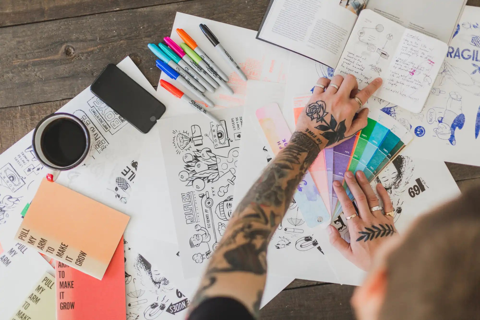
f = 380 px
Prompt: how long is the black smartphone located at (127,98) actually, not in the image
Response: It's 13.6 cm long.

Prompt: Give me the direct distance from the black smartphone located at (127,98) to the white ceramic mug located at (61,143).
Response: About 14.3 cm apart.

Prompt: How wide should I open the fingers to get around the black smartphone located at (127,98)?
Response: Roughly 6.7 cm.

Prompt: How wide does the white ceramic mug located at (61,143) measure?
Response: Best guess: 10.3 cm.

Prompt: How wide is the open book located at (392,60), so I know how far to open the claw?
Response: Just about 17.8 cm.

